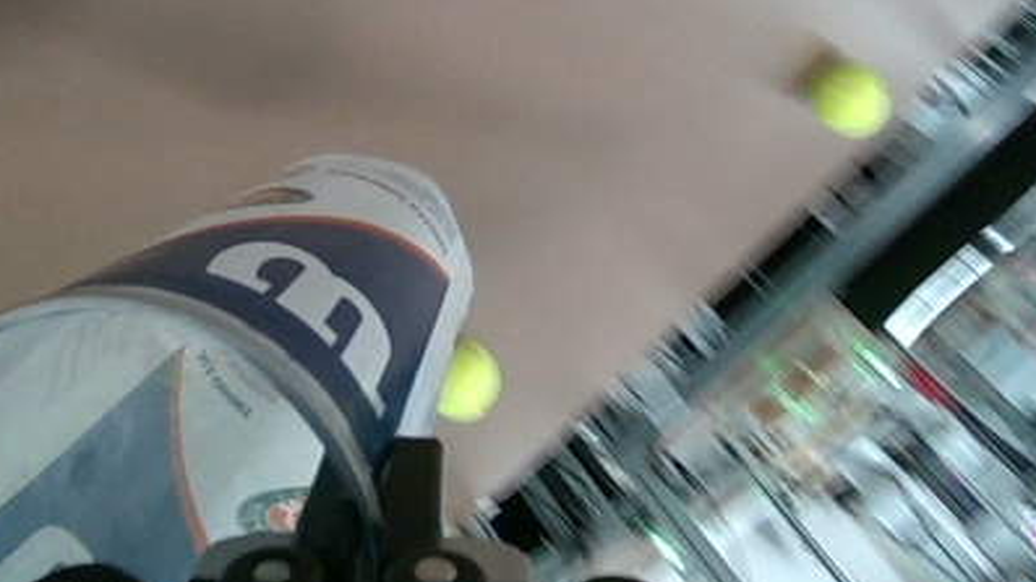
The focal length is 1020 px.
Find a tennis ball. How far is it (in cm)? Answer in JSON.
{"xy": [473, 374], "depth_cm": 87.2}
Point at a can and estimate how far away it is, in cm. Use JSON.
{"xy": [142, 416], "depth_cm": 19.4}
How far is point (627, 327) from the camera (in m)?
1.236
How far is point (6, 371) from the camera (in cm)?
16.9
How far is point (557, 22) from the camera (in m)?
0.615
